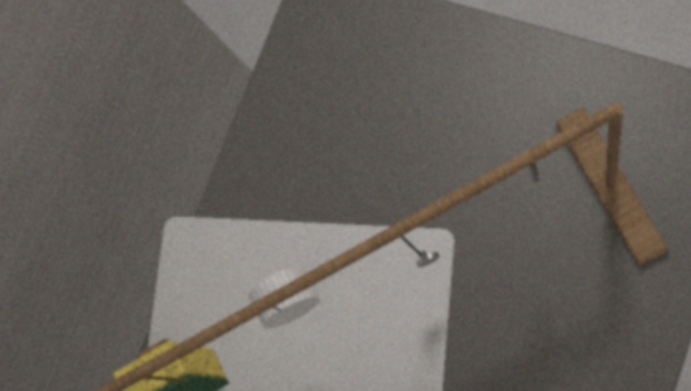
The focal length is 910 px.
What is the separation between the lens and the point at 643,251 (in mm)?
806

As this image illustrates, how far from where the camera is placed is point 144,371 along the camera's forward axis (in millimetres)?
675

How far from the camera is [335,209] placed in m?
0.909

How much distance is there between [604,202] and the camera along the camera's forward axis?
828 millimetres

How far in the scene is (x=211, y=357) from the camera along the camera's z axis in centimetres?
83.4

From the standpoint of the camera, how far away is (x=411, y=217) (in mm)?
649

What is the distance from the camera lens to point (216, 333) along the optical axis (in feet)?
2.191
